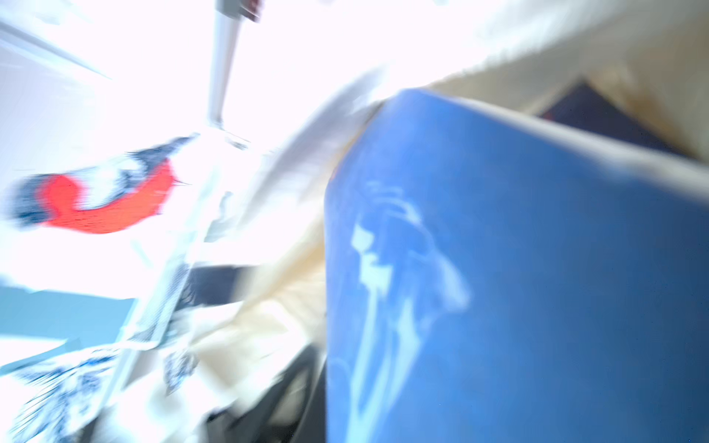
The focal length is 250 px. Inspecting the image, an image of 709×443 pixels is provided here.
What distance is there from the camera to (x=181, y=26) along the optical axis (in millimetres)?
534

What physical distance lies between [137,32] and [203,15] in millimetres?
174

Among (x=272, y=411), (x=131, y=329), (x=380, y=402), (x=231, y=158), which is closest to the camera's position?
(x=380, y=402)

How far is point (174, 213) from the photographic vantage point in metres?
0.631

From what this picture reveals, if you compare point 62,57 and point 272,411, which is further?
point 62,57

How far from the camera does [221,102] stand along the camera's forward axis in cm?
67.6

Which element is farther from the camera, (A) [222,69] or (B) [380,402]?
(A) [222,69]

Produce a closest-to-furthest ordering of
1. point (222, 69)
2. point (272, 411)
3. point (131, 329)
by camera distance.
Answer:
point (272, 411), point (131, 329), point (222, 69)

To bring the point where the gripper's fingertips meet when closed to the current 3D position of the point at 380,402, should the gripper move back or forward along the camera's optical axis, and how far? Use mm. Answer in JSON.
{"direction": "back", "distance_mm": 24}

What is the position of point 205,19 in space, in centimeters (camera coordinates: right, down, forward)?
(-30.8, -38.8, 51.8)

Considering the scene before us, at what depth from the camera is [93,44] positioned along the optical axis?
577mm

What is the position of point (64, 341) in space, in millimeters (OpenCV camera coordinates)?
(-545, 217, 470)

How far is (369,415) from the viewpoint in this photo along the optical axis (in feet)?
0.232

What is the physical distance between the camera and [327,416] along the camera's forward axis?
0.065 meters

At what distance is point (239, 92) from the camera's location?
654mm

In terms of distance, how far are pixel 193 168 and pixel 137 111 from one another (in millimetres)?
189

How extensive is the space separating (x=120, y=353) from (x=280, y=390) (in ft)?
1.654

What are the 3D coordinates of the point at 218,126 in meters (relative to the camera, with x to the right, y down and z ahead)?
(-0.391, -0.250, 0.724)

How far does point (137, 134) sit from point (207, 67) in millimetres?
269

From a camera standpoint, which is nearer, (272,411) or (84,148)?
(272,411)

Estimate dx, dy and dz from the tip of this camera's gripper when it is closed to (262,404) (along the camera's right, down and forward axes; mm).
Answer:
(-67, 78, 89)

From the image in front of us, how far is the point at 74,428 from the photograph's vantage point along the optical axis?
444 mm

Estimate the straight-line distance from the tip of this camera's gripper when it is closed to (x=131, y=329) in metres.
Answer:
0.619

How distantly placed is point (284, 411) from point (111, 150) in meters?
0.732

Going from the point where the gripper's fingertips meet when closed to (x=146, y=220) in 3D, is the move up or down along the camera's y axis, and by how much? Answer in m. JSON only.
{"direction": "up", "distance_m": 0.046}

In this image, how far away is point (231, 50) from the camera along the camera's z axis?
21.91 inches

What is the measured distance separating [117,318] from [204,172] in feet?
1.217
